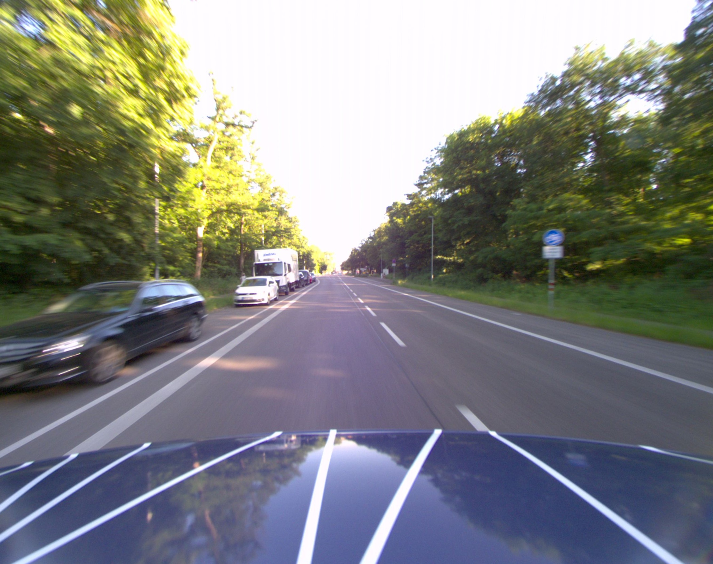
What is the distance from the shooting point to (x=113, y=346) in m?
4.45

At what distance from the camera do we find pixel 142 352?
5.10 m

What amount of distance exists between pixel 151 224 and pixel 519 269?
2624cm

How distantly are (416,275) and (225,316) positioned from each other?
124ft

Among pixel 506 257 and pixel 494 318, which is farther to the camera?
pixel 506 257

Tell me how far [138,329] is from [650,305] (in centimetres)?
1746

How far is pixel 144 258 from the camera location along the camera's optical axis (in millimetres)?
14257

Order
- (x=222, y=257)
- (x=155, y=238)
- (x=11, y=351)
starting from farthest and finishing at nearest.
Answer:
(x=222, y=257) → (x=155, y=238) → (x=11, y=351)

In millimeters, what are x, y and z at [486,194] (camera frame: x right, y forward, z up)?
(11252, 28102, 7706)

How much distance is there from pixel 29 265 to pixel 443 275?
34885 millimetres

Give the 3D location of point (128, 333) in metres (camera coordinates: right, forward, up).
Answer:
(-3.78, 4.86, -0.85)

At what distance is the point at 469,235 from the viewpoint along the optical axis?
33445mm

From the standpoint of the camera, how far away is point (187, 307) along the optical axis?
270 inches

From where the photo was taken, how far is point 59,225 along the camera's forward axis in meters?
9.63

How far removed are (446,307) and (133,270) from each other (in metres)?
16.2

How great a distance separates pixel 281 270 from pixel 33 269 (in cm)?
1380

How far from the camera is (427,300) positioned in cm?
1882

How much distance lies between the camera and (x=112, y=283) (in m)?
13.7

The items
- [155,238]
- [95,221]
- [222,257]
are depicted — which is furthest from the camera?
[222,257]

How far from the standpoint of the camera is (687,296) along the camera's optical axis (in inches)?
523

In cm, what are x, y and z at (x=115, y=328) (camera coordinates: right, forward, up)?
(-382, 462, -73)

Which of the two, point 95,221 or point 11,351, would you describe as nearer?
point 11,351

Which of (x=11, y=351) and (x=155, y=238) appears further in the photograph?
(x=155, y=238)
